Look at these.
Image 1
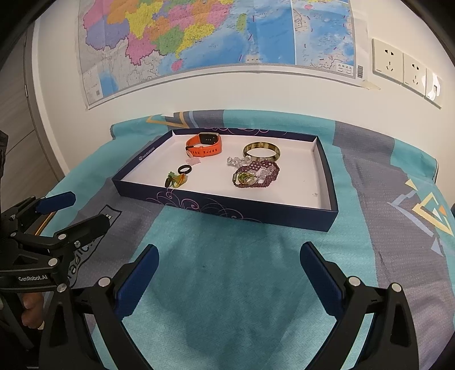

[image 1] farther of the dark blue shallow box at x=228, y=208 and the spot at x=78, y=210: The spot at x=78, y=210.
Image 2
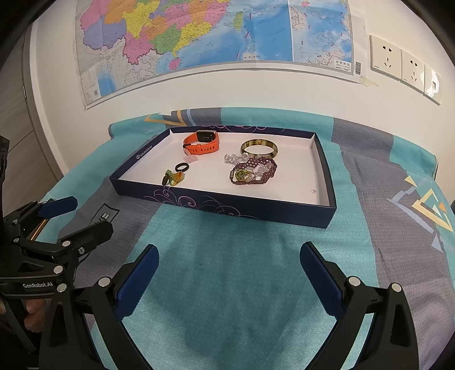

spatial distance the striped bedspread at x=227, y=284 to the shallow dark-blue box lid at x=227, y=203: 7.9cm.
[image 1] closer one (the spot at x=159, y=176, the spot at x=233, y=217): The spot at x=233, y=217.
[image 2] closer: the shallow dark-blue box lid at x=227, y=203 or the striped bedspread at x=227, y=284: The striped bedspread.
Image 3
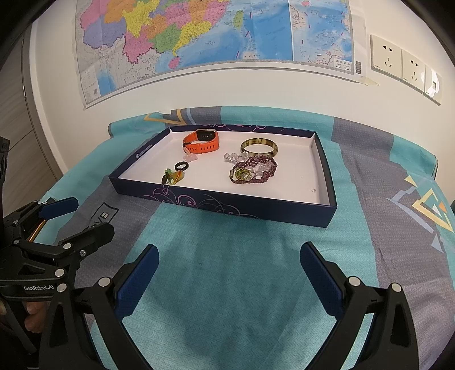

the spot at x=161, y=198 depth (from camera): 20.7cm.
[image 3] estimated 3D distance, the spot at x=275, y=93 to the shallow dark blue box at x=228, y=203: 29.1cm.
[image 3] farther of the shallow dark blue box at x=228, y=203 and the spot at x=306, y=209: The shallow dark blue box at x=228, y=203.
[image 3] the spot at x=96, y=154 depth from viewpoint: 38.7cm.
